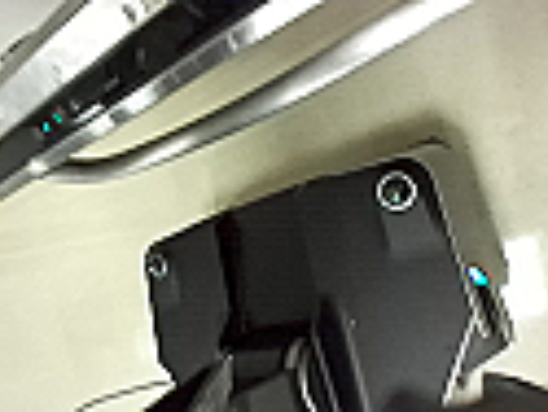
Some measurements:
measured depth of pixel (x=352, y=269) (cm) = 61
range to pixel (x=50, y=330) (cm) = 160
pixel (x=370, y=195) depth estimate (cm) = 60
